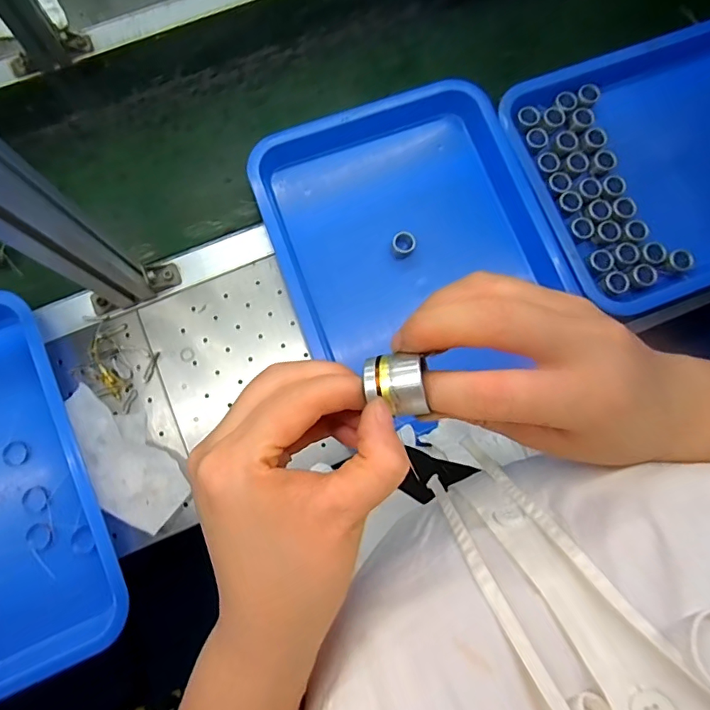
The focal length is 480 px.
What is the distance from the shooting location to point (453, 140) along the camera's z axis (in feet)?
1.915

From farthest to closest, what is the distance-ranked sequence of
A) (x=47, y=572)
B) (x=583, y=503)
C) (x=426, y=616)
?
(x=47, y=572), (x=583, y=503), (x=426, y=616)

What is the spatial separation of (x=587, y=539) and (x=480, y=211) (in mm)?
464

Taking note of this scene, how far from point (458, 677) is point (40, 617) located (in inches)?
19.23

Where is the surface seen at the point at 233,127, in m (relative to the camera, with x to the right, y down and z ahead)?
(-0.152, -0.286, 0.568)

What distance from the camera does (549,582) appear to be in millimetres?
194

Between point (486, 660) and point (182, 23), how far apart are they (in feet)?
2.400

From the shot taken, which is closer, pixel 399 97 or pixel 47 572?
pixel 47 572

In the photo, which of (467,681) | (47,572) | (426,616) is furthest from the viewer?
(47,572)

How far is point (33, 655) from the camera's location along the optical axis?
469 millimetres

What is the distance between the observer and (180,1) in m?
0.584

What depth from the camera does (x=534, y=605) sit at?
0.628 feet

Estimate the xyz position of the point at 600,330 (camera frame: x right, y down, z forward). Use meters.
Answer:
(0.086, -0.010, 0.179)

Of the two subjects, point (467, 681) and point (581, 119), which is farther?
point (581, 119)

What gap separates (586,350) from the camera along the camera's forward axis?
0.175 m

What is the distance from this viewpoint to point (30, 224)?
0.301 metres

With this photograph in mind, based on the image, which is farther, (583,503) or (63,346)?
(63,346)

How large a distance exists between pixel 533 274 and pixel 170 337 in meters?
0.420

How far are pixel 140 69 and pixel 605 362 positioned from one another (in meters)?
0.647

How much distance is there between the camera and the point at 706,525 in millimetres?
189

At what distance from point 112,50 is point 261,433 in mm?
644

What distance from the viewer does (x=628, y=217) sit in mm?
572

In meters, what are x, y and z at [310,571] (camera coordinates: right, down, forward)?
(-0.017, 0.076, 0.176)
